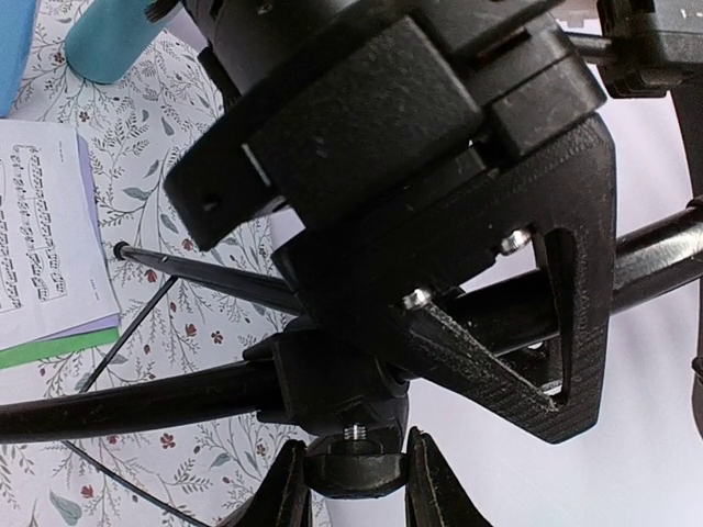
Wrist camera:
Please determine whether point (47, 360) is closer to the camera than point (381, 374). nope
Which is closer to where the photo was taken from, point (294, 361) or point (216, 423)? Of point (294, 361) and point (216, 423), the camera is closer to point (294, 361).
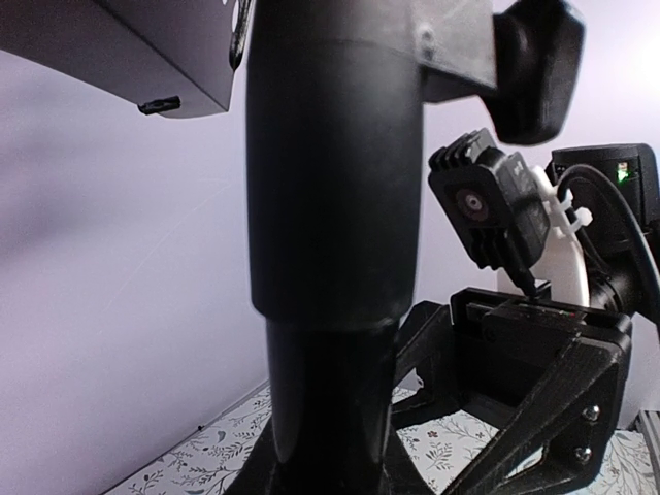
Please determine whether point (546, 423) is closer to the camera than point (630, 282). yep
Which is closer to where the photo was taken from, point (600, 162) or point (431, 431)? Of point (600, 162) and point (431, 431), the camera is closer to point (600, 162).
